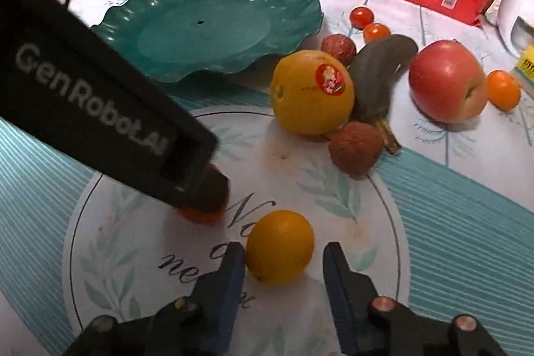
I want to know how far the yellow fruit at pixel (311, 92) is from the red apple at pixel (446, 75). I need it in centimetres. 10
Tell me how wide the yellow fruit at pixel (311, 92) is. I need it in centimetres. 5
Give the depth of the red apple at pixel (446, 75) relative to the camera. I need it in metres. 0.17
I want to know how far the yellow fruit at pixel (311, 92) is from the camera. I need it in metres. 0.15
